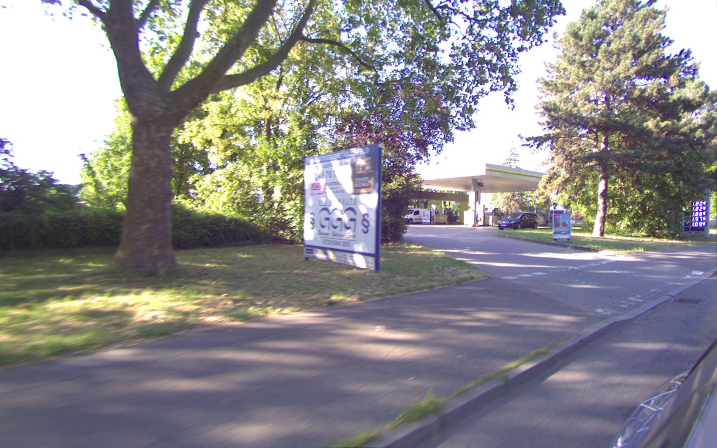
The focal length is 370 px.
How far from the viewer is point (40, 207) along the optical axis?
39.5ft

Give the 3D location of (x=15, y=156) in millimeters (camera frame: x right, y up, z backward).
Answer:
(-11784, 2101, -12915)

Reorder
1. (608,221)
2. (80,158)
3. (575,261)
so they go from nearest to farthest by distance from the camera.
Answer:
(575,261) → (80,158) → (608,221)

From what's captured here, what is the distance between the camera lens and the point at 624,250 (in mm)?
15035

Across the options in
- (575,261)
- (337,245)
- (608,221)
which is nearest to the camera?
(337,245)

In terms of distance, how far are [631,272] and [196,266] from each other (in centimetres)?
1169

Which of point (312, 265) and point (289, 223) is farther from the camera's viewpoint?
point (289, 223)

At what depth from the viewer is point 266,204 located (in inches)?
686

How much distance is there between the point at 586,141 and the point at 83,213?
30.8 metres

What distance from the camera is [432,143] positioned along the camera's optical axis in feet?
55.5

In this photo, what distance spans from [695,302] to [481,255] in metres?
6.34

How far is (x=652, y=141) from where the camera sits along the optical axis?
791 inches

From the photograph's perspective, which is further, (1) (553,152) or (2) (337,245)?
(1) (553,152)

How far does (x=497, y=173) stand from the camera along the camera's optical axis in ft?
114

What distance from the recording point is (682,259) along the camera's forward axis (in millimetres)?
12993

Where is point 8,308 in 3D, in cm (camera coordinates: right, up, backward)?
(-490, -122, -527)

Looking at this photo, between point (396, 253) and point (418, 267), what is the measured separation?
2569mm

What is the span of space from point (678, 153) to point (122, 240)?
29815mm

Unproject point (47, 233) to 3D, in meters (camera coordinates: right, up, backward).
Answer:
(-9.45, -0.40, -11.42)

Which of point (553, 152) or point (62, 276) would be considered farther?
point (553, 152)

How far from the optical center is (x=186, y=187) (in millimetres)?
25427

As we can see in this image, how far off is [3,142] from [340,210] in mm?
11969

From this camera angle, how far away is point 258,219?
1587 cm
